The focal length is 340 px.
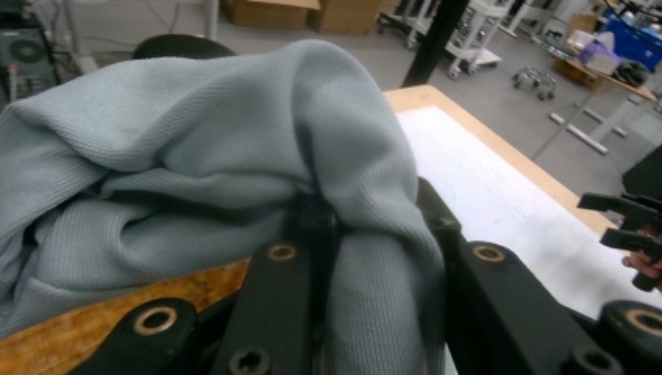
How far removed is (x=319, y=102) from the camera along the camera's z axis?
3.36 inches

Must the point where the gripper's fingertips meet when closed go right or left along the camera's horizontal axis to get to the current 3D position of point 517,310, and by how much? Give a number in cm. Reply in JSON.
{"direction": "right", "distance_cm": 2.1}

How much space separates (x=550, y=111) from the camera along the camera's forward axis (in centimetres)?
291.9

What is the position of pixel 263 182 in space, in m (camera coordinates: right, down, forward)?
(-0.018, -0.002, 0.088)

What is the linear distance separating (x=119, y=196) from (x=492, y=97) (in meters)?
3.038

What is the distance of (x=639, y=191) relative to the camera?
2182 millimetres

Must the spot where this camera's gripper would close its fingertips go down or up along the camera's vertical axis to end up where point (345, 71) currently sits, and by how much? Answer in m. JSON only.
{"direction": "up", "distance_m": 0.038}

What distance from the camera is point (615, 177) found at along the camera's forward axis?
2.420 meters

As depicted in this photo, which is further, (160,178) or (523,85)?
(523,85)

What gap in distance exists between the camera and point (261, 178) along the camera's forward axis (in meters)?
0.088

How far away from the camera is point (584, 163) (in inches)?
95.16

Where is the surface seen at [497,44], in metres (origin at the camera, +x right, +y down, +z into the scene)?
(1.944, -1.677, 3.929)

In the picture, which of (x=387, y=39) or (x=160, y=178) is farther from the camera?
(x=387, y=39)

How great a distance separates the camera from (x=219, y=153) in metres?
0.086

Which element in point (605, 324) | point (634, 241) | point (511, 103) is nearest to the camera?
point (605, 324)

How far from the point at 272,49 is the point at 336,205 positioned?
88.16 inches

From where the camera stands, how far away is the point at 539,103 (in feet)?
9.696

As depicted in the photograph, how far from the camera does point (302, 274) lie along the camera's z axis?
67mm

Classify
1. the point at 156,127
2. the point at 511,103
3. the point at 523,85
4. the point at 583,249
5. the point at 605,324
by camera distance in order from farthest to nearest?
the point at 523,85
the point at 511,103
the point at 583,249
the point at 156,127
the point at 605,324

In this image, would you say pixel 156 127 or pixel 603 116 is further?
pixel 603 116

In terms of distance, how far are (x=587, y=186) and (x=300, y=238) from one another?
2.689m

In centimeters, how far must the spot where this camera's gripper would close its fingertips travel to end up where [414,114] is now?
59.5

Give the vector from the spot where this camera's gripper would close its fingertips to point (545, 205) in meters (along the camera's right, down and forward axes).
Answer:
(0.363, 0.024, 0.472)

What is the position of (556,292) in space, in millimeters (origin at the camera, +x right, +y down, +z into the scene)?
(298, 139, 444)

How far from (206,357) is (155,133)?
5.3cm

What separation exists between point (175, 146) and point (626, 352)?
0.100 metres

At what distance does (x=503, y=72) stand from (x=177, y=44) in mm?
3204
